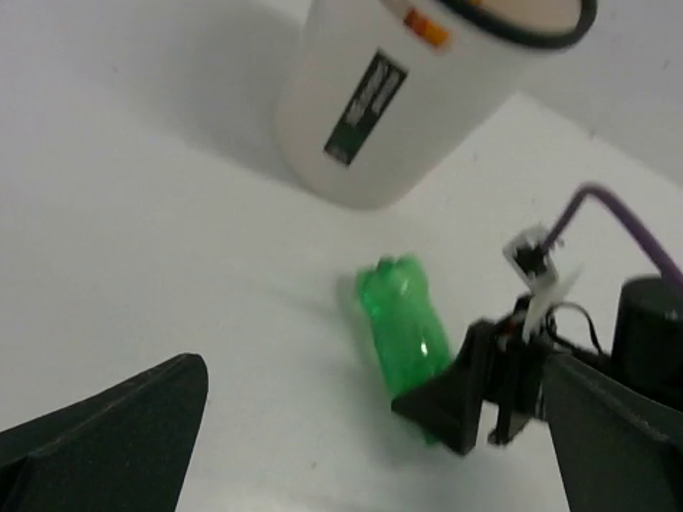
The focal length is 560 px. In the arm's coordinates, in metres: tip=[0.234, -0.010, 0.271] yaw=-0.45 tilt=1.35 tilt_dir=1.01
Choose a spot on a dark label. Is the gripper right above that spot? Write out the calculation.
Dark label: at (383, 79)
Spot straight below the gripper: (197, 487)
Offset right in the picture ≈ 0.062 m
Offset up in the picture ≈ 0.258 m
Picture right, in the arm's axes = (cos(yaw), sin(yaw)) = (cos(-0.45), sin(-0.45)) = (0.900, -0.435)
Picture up, in the arm's axes = (-sin(yaw), cos(yaw)) = (0.435, 0.900)
Move = offset right × picture right + offset up × picture up = 0.062 × (0.900, -0.435) + 0.258 × (0.435, 0.900) = (0.168, 0.205) m
Target = tip + move = (0.234, -0.010) + (0.168, 0.205) = (0.402, 0.195) m
Distance to move = √(0.168² + 0.205²) = 0.265 m
Lined up (within 0.02 m)? 0.265 ≥ 0.02, so no
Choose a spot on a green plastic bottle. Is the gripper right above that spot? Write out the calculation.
Green plastic bottle: at (393, 289)
Spot straight below the gripper: (197, 487)
Offset right in the picture ≈ 0.128 m
Offset up in the picture ≈ 0.161 m
Picture right, in the arm's axes = (cos(yaw), sin(yaw)) = (cos(-0.45), sin(-0.45)) = (0.900, -0.435)
Picture up, in the arm's axes = (-sin(yaw), cos(yaw)) = (0.435, 0.900)
Move = offset right × picture right + offset up × picture up = 0.128 × (0.900, -0.435) + 0.161 × (0.435, 0.900) = (0.185, 0.089) m
Target = tip + move = (0.234, -0.010) + (0.185, 0.089) = (0.419, 0.079) m
Distance to move = √(0.185² + 0.089²) = 0.205 m
Lined up (within 0.02 m)? 0.205 ≥ 0.02, so no
